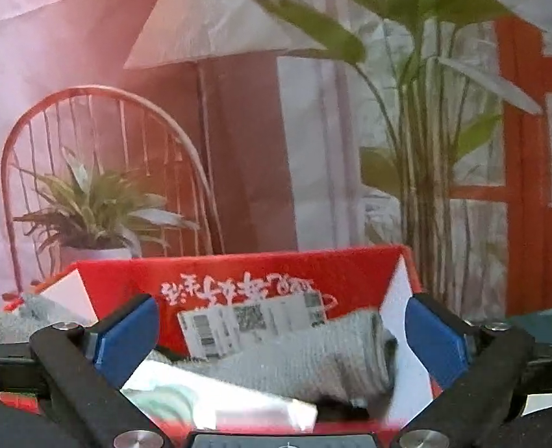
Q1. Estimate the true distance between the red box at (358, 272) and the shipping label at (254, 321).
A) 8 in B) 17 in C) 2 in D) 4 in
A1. D) 4 in

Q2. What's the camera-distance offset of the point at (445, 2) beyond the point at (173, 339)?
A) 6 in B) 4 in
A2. B) 4 in

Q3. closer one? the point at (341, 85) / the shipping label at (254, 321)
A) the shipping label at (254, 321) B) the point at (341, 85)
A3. A) the shipping label at (254, 321)

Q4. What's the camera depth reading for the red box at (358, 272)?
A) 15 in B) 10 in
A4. A) 15 in

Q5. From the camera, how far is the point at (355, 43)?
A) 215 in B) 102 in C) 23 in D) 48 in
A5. C) 23 in

